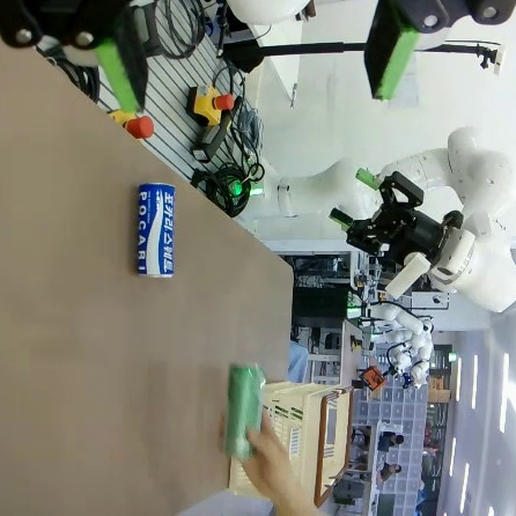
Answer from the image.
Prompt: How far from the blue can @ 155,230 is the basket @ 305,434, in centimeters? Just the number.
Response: 52.5

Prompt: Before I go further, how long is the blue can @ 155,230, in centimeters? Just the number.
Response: 13.0

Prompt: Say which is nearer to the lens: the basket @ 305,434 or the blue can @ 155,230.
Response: blue can

